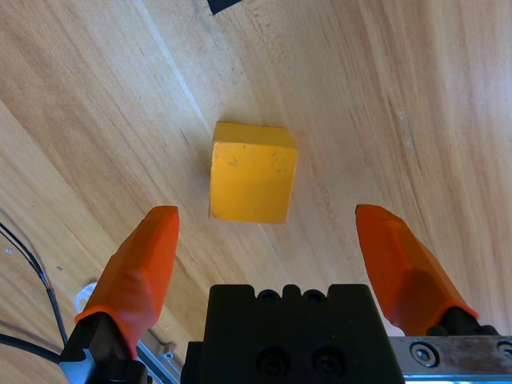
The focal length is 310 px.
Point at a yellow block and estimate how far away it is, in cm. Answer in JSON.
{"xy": [254, 156], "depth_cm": 14.1}
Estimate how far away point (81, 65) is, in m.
0.16
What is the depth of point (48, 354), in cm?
23.6
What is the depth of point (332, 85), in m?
0.17
